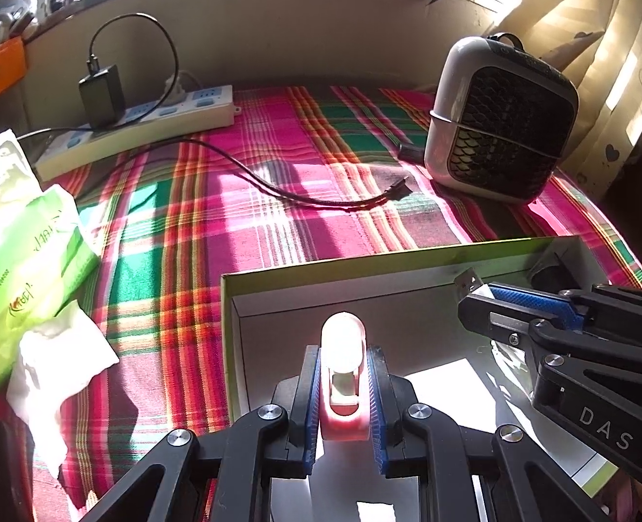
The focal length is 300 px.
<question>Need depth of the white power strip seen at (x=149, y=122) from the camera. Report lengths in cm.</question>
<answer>25.0 cm</answer>
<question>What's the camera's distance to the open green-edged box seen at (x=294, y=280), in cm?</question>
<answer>13.3 cm</answer>
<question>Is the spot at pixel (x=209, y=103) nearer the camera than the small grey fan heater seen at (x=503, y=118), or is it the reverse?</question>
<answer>the small grey fan heater seen at (x=503, y=118)</answer>
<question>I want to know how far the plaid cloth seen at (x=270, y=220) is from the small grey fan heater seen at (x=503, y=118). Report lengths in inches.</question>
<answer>7.2 in</answer>
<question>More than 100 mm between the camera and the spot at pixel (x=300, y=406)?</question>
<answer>no</answer>
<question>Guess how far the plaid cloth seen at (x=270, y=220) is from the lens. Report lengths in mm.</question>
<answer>193 mm</answer>
